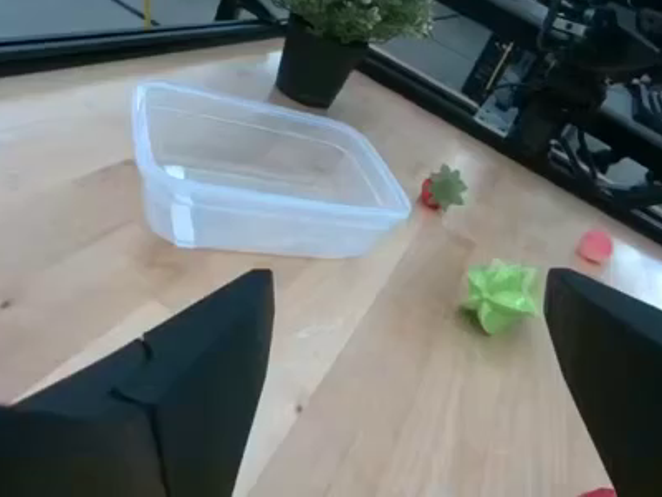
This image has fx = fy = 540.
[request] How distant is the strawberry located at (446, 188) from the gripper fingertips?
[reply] roughly 37.6 cm
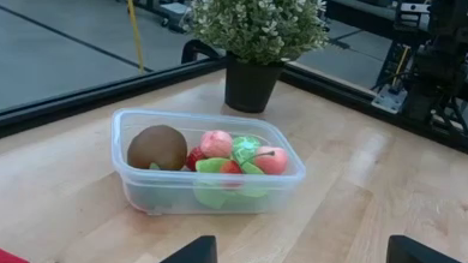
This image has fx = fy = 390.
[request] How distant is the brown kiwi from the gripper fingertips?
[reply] roughly 27.9 cm
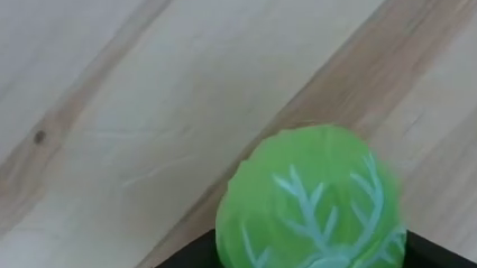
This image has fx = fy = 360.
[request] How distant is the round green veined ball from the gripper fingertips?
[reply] roughly 3.1 cm
